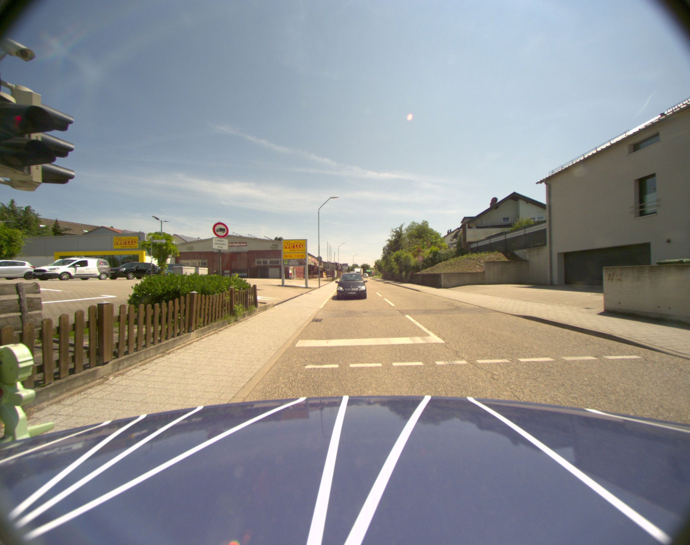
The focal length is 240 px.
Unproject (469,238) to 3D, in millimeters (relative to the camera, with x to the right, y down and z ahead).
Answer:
(14624, -4321, 28861)

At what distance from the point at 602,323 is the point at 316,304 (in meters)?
10.6

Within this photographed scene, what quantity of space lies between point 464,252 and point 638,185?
56.3 ft

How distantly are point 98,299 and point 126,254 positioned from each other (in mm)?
37798

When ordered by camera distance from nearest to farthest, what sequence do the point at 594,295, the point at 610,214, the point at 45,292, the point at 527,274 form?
the point at 45,292 → the point at 594,295 → the point at 610,214 → the point at 527,274

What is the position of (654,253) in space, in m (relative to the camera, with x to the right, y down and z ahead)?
(13.86, -0.99, 10.89)

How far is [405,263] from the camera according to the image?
3144cm

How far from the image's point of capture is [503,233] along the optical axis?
75.2 ft

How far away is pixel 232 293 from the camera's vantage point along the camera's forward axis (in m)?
7.02

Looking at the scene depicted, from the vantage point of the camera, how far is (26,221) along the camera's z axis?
1974 inches

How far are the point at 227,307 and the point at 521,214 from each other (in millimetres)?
41959

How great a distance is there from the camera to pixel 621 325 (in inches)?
244

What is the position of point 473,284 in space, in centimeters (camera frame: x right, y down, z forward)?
(1001, 74, 1907)

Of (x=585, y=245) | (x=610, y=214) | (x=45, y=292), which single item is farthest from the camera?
(x=585, y=245)

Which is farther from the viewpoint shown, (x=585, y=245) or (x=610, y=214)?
(x=585, y=245)

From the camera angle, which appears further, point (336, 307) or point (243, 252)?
point (243, 252)

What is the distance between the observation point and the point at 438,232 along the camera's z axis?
5846 cm

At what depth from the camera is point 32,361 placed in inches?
101

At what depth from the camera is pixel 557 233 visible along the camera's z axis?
1608cm

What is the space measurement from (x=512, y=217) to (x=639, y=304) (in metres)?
36.7

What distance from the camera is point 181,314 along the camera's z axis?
4.83 m

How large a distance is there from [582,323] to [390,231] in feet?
138

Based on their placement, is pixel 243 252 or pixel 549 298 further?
pixel 243 252
